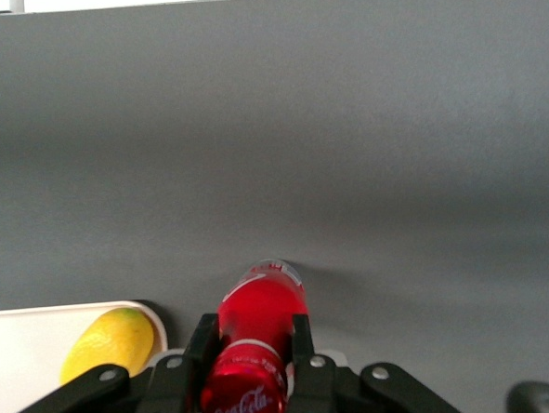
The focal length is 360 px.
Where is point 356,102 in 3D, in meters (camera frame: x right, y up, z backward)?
(0.068, 0.086, -0.298)

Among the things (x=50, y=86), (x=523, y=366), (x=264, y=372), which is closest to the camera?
(x=264, y=372)

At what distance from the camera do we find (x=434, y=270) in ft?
0.953

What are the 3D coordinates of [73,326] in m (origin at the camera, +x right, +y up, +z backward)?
(-0.170, -0.102, -0.300)

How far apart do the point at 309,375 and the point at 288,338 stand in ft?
0.144

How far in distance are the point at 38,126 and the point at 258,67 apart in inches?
7.80

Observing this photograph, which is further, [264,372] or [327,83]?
[327,83]

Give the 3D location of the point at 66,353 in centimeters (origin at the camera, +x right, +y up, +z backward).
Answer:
(-17.7, -12.4, -29.9)

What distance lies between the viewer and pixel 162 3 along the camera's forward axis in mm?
309

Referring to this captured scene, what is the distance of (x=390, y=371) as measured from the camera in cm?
9.9

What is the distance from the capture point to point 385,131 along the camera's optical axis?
11.67 inches

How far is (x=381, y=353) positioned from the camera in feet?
0.949

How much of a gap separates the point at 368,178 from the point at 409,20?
0.447 ft

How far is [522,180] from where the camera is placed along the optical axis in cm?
29.1

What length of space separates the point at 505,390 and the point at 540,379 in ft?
0.092

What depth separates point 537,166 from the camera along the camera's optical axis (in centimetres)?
29.1

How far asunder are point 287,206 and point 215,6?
0.183 metres

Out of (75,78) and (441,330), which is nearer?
(441,330)

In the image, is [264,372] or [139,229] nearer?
[264,372]

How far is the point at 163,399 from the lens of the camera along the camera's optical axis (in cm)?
8.7

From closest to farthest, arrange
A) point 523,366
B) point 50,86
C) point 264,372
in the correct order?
1. point 264,372
2. point 523,366
3. point 50,86

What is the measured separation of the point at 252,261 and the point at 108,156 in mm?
152

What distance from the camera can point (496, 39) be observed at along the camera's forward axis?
295 mm
